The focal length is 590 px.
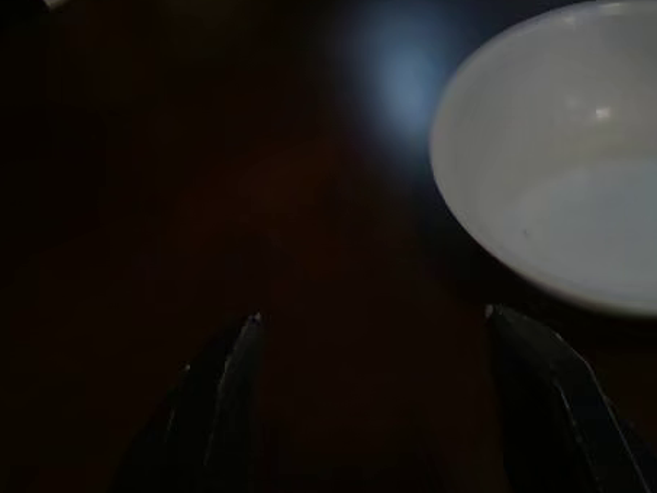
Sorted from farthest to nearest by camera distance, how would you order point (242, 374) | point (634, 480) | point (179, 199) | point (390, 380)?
1. point (179, 199)
2. point (390, 380)
3. point (242, 374)
4. point (634, 480)

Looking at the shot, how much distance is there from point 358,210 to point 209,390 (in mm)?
197

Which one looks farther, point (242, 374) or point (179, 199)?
point (179, 199)

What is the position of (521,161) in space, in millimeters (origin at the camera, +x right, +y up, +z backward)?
(82, 36, -253)

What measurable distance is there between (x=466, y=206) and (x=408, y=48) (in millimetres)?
161

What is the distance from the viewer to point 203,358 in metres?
0.090

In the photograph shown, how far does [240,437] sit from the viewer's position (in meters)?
0.087

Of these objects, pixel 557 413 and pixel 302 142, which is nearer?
pixel 557 413

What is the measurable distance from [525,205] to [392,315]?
0.072 metres

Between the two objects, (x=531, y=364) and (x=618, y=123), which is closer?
(x=531, y=364)

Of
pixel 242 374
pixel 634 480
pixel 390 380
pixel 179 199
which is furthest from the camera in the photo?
pixel 179 199

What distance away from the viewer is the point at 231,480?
0.080 metres

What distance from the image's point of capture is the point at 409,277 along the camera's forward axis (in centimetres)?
24.6

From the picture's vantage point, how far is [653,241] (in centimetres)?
22.8

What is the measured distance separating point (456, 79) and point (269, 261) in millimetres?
112

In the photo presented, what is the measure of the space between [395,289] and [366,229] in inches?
1.39

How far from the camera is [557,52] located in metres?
0.260

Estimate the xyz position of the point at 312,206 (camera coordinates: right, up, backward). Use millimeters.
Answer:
(-8, 19, -282)

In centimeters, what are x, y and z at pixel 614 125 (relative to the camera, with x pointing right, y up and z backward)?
(12.5, 5.3, -25.9)

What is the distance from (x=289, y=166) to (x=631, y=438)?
0.246 metres

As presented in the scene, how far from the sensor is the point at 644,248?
227 millimetres

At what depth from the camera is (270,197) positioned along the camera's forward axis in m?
0.293

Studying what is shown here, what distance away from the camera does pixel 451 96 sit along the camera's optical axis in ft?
0.762
